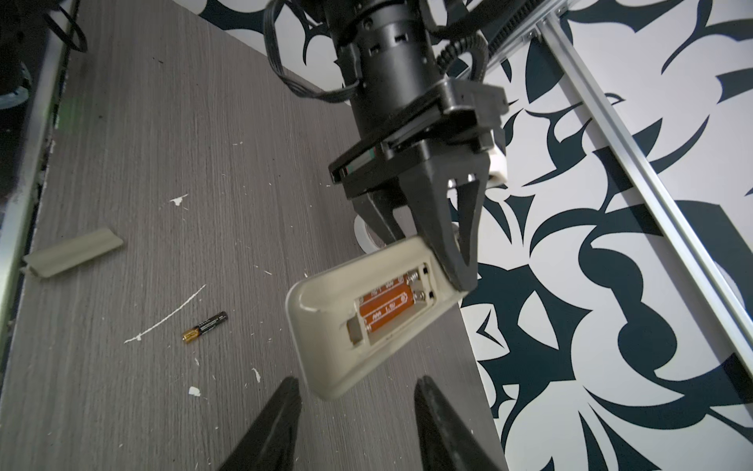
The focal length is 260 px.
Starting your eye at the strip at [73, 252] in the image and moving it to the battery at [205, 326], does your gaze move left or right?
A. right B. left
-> A
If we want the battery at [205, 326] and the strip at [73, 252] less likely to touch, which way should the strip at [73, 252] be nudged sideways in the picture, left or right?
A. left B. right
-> A
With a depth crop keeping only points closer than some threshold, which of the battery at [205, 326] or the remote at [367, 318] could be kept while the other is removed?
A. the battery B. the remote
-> B
